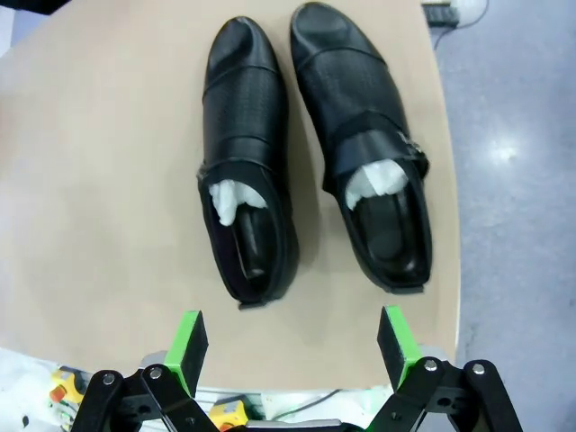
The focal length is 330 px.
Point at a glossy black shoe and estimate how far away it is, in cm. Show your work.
Pixel: (255, 249)
Edge pixels: (202, 164), (285, 158)
Size in the image = √((285 - 202)² + (164 - 158)²) = 83 px
Physical size ≈ 6.8 cm
Distance from the camera = focal length × physical size / size in the image = 330 × 6.8 / 83 = 27.0 cm
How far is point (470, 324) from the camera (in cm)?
123.5
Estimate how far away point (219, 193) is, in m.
0.26
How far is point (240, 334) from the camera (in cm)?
37.8
